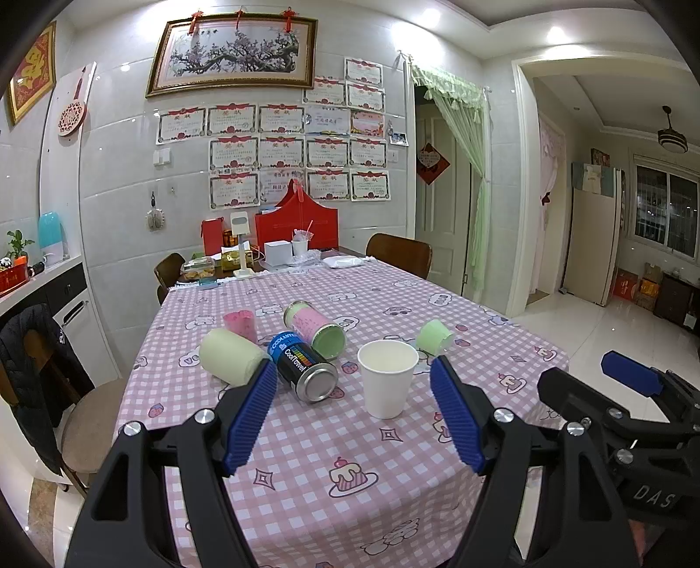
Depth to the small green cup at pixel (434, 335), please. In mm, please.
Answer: The depth is 441 mm.
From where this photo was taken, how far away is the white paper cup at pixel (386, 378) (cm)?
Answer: 29.0 cm, roughly.
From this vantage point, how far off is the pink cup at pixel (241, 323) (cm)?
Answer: I'd estimate 45.1 cm.
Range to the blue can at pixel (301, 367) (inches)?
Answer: Roughly 13.3 in.
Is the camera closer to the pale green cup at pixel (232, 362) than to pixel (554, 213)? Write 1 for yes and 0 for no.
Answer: 1
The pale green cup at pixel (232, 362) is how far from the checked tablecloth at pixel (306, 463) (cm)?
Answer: Estimated: 17.5 cm.
